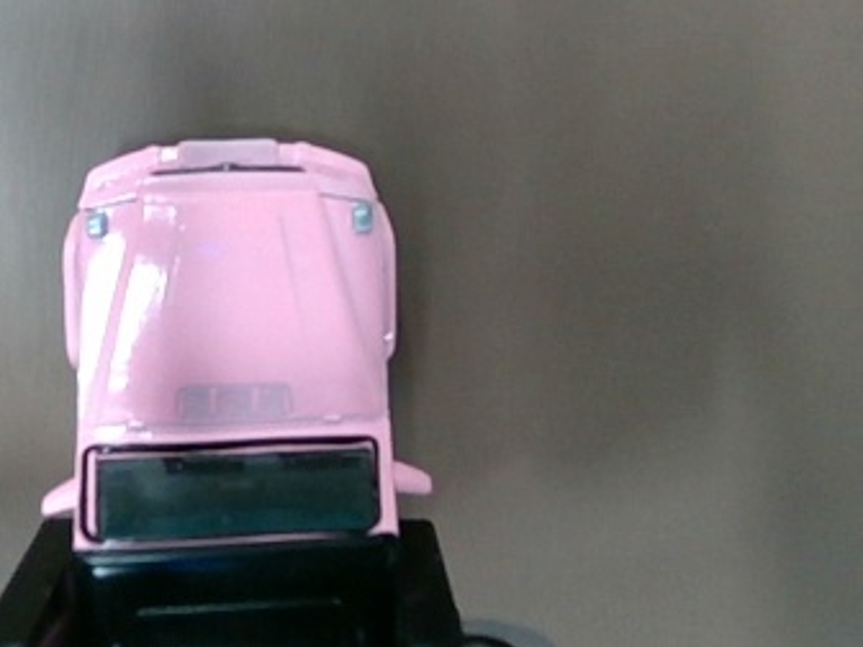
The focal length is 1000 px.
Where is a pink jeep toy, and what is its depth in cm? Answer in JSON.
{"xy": [224, 260], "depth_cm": 14.3}
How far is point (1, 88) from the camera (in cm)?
16.6
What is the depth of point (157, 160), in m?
0.150
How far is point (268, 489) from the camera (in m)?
0.136
